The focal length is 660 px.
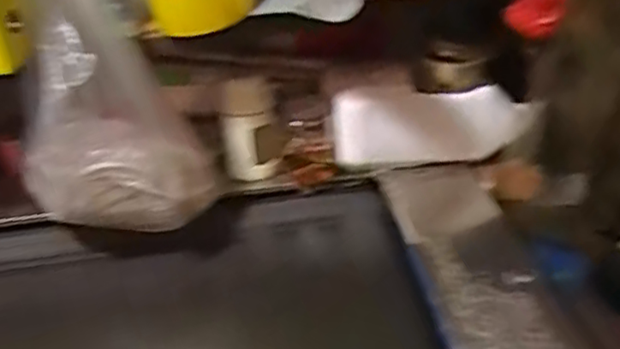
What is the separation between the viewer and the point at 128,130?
783mm

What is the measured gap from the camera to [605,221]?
0.858 meters

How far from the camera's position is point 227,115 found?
38.22 inches

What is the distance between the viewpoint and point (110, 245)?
863 mm

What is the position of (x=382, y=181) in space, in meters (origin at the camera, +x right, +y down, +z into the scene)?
(0.109, 0.011, 0.985)

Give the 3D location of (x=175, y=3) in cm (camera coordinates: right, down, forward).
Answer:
(-17.0, -21.6, 83.1)

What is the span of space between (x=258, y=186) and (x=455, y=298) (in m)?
0.363

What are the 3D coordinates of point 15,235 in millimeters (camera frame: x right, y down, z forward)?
(-414, 86, 924)

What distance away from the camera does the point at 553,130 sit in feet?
2.795

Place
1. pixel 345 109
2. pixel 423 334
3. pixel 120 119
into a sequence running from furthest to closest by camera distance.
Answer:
pixel 345 109 → pixel 120 119 → pixel 423 334

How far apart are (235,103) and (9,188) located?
0.347 m

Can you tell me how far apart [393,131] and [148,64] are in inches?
14.36

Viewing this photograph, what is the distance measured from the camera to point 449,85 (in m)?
0.950

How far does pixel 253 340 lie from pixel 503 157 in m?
0.474

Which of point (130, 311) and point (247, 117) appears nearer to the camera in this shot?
point (130, 311)

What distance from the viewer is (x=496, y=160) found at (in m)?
0.995

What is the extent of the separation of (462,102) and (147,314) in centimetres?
52.4

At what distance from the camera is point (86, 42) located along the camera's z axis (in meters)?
0.685

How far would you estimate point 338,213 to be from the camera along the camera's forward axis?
94.4 cm

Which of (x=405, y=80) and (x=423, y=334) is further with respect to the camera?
(x=405, y=80)

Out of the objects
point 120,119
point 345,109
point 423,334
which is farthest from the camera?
point 345,109

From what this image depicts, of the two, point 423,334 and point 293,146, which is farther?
point 293,146

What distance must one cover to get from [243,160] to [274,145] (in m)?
0.068
